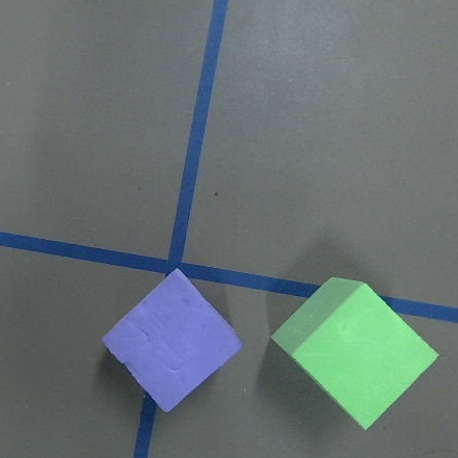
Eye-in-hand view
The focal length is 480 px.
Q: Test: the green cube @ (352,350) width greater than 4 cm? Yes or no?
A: Yes.
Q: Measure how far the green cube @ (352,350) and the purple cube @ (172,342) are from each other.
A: 10.3 cm or so.
